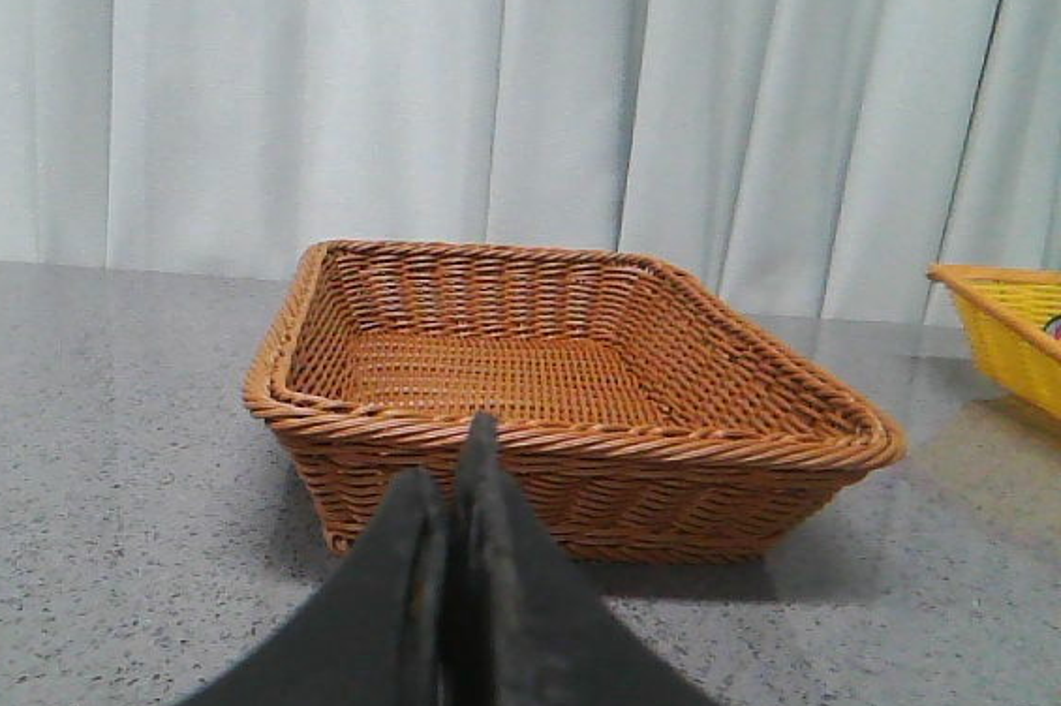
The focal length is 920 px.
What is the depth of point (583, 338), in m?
0.627
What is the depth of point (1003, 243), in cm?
82.4
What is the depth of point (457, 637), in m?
0.100
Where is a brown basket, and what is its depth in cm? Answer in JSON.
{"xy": [671, 436], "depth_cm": 31.7}
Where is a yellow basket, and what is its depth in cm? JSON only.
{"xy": [1005, 318], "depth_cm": 55.4}
